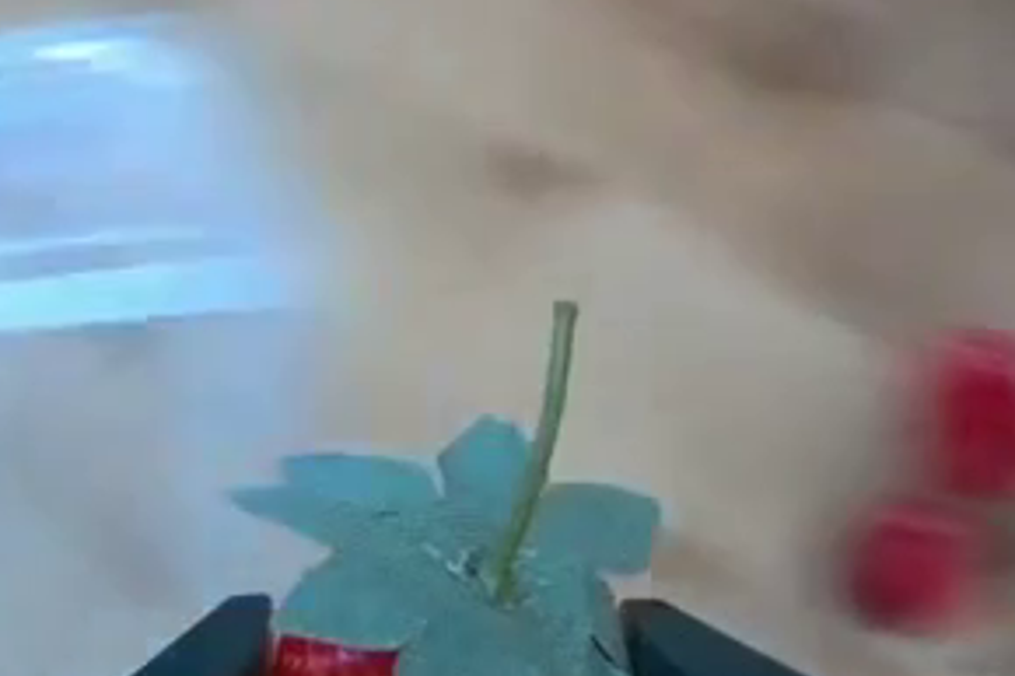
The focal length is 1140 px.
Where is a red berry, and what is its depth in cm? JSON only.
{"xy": [918, 548], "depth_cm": 19.0}
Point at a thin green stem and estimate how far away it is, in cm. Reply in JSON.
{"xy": [561, 313], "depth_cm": 22.0}
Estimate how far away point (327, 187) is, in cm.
24.9
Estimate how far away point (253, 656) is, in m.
0.090
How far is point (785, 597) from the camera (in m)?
0.207
